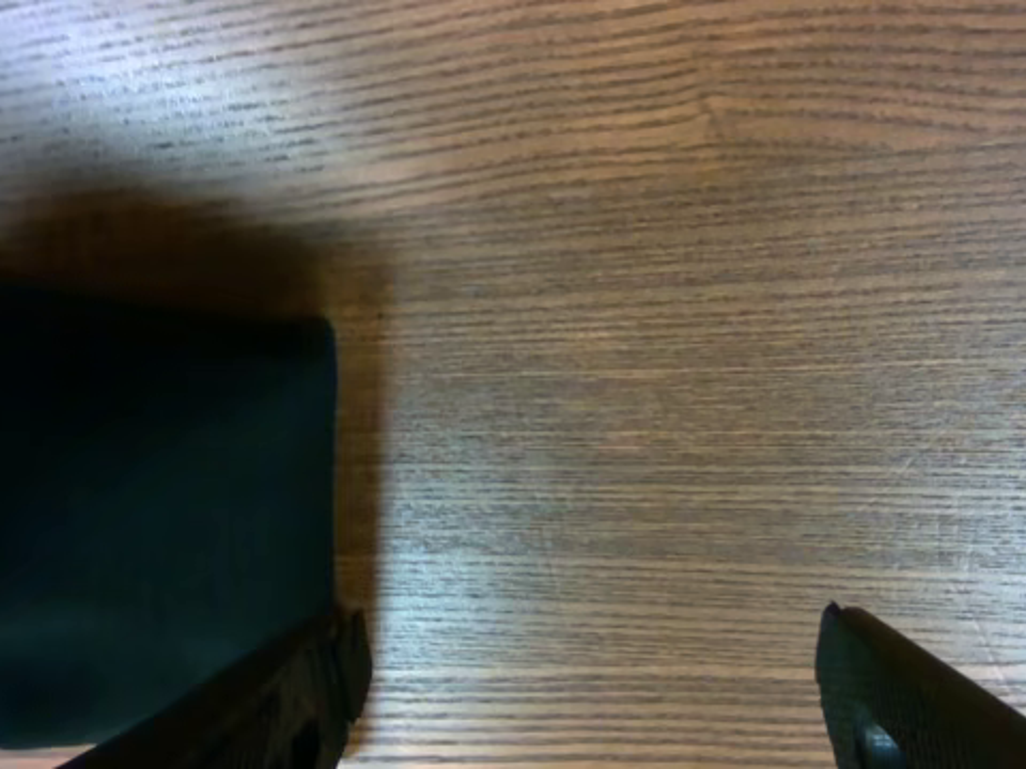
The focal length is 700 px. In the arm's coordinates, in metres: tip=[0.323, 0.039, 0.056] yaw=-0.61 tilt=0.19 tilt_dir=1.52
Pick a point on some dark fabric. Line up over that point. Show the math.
Dark fabric: at (125, 424)
Spot straight below the gripper: (622, 455)
Gap right in the image ≈ -0.111 m
Gap up in the image ≈ 0.008 m
Image right, in the arm's axes = (cos(yaw), sin(yaw)) = (cos(-0.61), sin(-0.61)) = (0.820, -0.573)
Image up, in the arm's axes = (-sin(yaw), cos(yaw)) = (0.573, 0.820)
Move = gap right · image right + gap up · image up = -0.111 · (0.820, -0.573) + 0.008 · (0.573, 0.820) = (-0.086, 0.070) m
Target = tip + move = (0.323, 0.039) + (-0.086, 0.070) = (0.237, 0.109) m
Distance to move = √((-0.086)² + 0.070²) = 0.111 m
Lined up already (within 0.02 m)? 0.111 ≥ 0.02, so no
